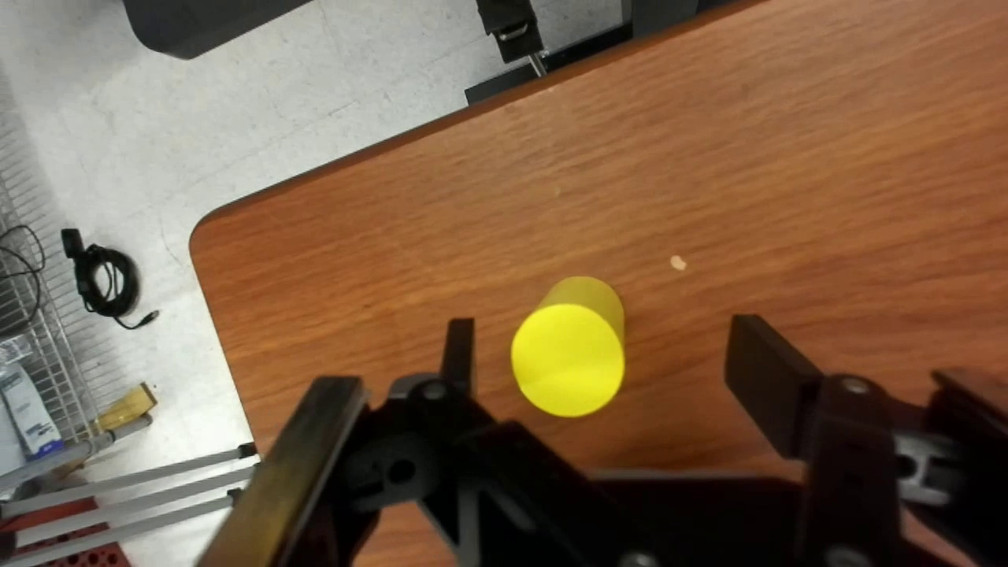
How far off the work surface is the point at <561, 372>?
Approx. 2.4 inches
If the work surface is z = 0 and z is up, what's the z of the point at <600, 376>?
Approx. 2.4 inches
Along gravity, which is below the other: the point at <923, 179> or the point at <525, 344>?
The point at <923, 179>
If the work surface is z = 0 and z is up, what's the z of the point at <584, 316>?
Approx. 2.4 inches
